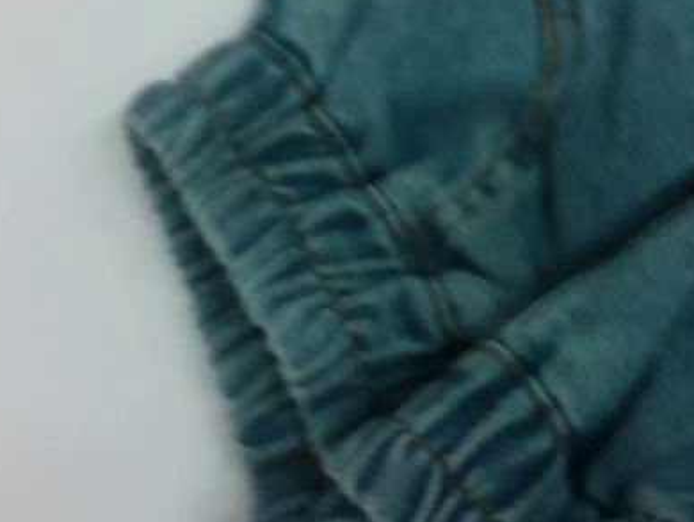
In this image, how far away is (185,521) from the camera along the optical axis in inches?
10.18

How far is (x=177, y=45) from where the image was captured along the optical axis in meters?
0.288

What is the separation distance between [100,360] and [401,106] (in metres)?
0.100

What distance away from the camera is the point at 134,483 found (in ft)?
0.859

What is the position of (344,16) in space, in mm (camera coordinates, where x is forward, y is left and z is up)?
(288, 1, 65)

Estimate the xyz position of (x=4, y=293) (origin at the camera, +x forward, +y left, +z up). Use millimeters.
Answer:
(275, 86, -8)

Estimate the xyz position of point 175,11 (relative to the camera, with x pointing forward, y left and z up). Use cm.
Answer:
(29.1, 4.6, 6.7)

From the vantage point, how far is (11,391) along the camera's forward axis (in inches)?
10.61

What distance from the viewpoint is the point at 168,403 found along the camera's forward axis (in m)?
0.266

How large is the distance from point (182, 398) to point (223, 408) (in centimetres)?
1.0

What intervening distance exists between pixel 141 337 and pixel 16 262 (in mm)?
38

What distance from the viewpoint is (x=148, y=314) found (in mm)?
271

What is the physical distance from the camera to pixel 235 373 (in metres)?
0.265

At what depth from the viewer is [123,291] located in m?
0.273

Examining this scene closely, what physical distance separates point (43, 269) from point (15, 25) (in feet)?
0.227

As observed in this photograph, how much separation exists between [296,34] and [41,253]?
0.285ft

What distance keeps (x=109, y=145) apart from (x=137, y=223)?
2.3 cm

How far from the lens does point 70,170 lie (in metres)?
0.282
